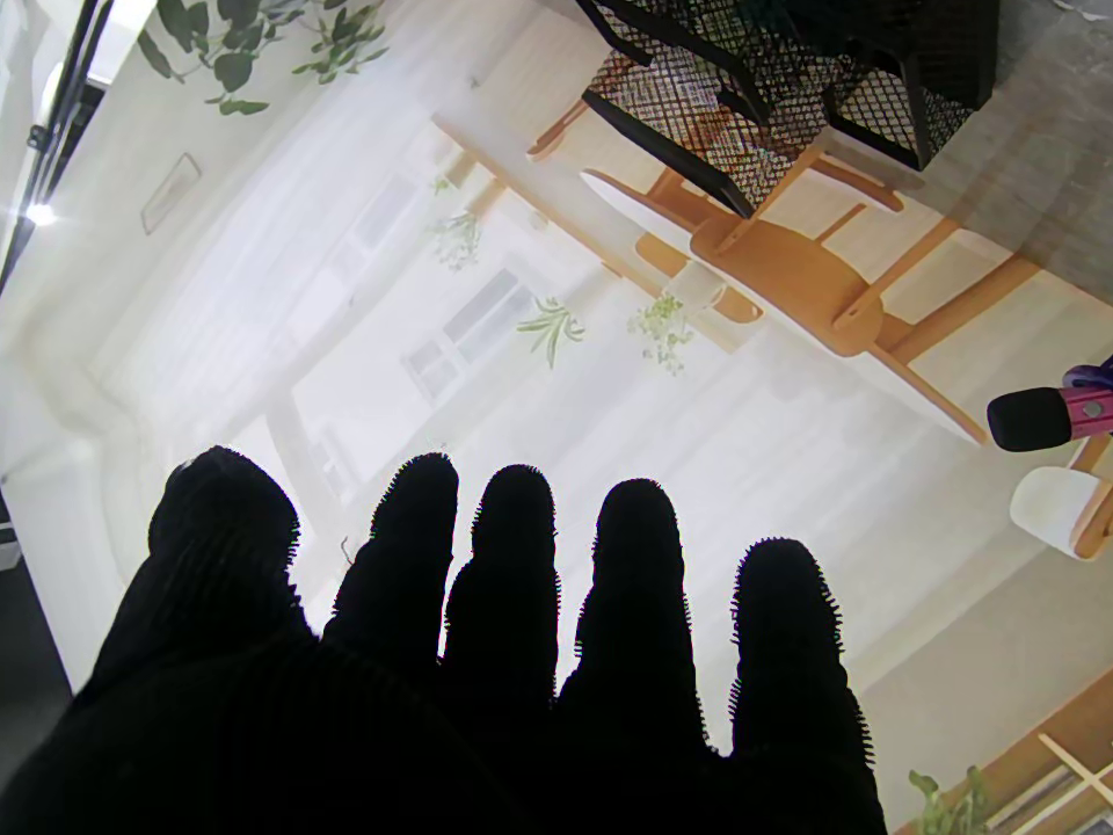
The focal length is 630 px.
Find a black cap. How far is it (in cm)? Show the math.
Position in the image: (1027, 413)
Edges: (1024, 391), (1035, 450)
Size in pixels = sqrt((1035 - 1024)^2 + (450 - 391)^2) = 60 px
True size: about 1.7 cm
Distance from the camera = focal length * true size / size in pixels = 630 * 1.7 / 60 = 17.9 cm
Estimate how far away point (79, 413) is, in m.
0.996
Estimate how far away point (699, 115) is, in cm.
30.0
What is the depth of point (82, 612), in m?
0.888
